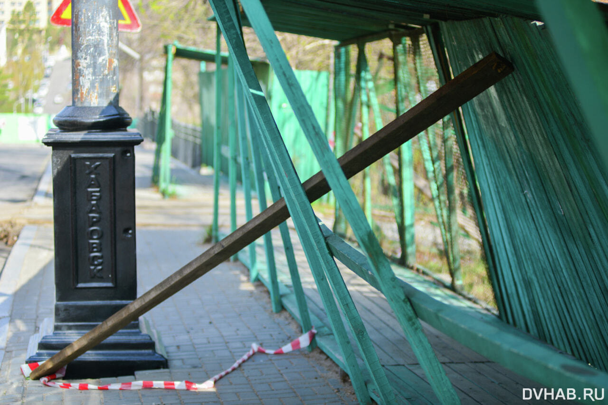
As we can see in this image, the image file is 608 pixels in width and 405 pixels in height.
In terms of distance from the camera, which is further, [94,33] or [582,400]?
[94,33]

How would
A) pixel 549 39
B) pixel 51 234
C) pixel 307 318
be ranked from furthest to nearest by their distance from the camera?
pixel 51 234 → pixel 307 318 → pixel 549 39

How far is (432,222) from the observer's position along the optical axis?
6207 mm

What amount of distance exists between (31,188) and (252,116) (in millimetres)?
8468

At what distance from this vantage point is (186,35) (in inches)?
536

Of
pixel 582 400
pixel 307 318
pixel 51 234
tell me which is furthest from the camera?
pixel 51 234

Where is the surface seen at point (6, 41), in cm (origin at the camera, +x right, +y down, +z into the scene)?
(-452, -244, 881)

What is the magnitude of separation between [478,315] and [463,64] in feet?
6.99

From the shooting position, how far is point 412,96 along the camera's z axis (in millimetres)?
5430

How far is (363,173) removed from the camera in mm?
7047

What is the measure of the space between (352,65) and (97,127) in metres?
3.53

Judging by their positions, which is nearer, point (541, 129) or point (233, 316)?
point (541, 129)

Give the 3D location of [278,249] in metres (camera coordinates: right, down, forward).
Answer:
(-0.32, 0.60, 7.42)

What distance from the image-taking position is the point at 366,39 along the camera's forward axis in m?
5.78

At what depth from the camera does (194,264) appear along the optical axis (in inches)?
121

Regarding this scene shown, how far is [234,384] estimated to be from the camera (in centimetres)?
366

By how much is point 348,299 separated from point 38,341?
237 cm

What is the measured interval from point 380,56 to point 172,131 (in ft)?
44.5

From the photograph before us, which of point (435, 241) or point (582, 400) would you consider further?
point (435, 241)

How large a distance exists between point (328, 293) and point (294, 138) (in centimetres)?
803

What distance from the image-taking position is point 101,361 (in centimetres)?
367

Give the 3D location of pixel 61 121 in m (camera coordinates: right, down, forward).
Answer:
(-1.53, -0.51, 3.65)

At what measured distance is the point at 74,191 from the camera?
3.65 meters
